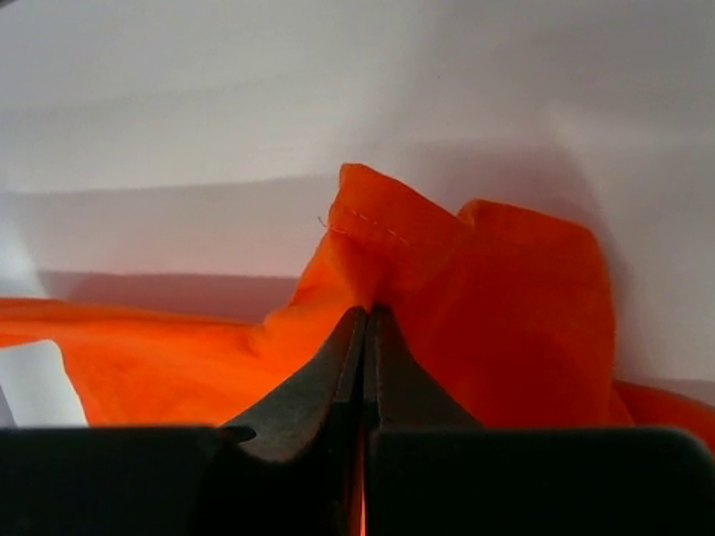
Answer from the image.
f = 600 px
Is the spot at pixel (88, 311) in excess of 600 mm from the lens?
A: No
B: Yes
A
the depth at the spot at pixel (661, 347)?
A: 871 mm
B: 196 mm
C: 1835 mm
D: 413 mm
B
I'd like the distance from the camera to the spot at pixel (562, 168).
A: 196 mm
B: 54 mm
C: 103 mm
A
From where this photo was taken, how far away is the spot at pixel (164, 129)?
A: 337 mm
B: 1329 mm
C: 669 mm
A
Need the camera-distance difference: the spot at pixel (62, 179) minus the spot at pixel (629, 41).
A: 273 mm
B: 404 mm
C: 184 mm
A
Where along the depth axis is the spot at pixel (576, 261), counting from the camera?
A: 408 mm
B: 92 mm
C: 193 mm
C
